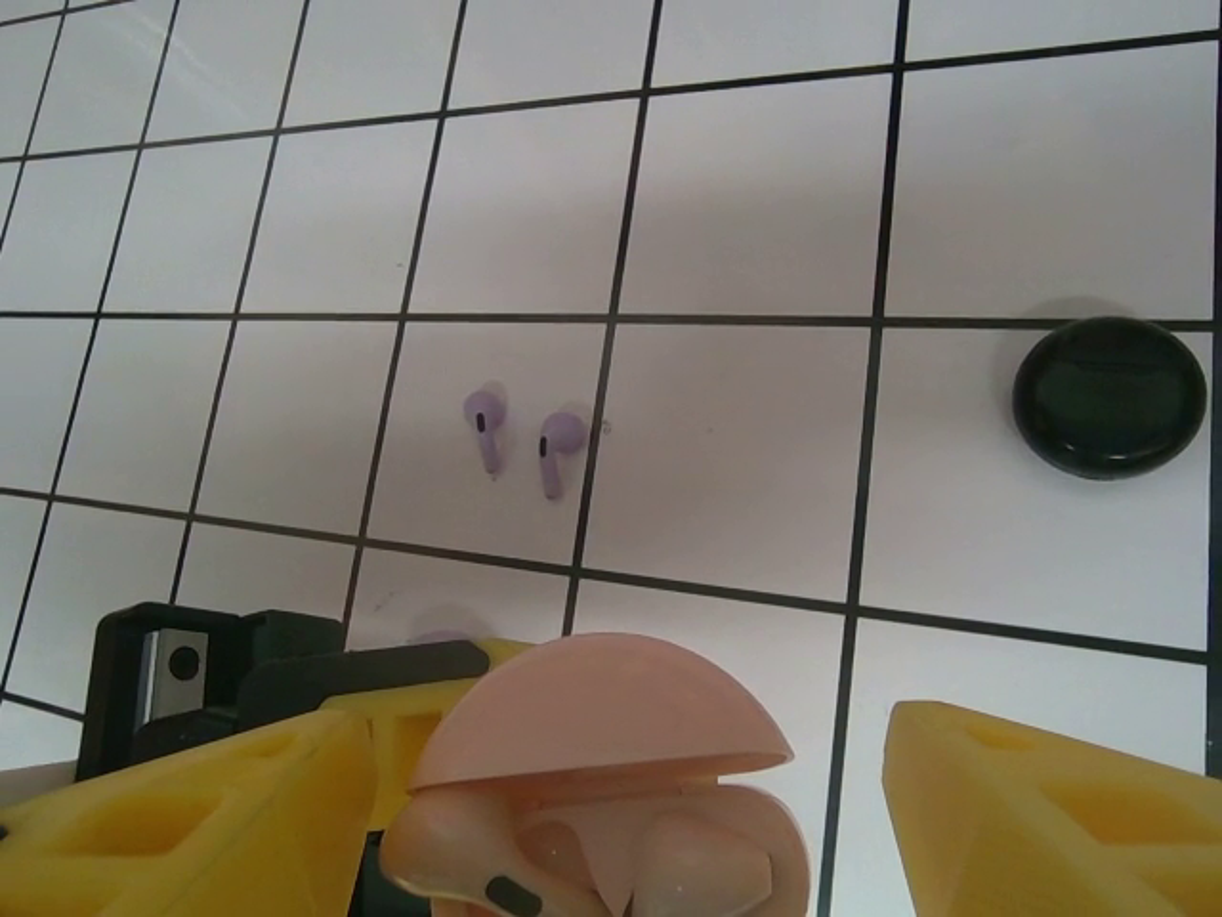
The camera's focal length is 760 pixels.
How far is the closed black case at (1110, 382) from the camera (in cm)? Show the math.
Actual span: about 4.8 cm
Edge pixels: (1110, 318), (1110, 478)
Span in the image = 478 - 318 = 160 px
Distance = focal length * actual span / span in the image = 760 * 4.8 / 160 = 22.8 cm
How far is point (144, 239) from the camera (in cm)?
40.5
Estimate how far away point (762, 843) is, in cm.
9.3
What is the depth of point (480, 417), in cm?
29.5
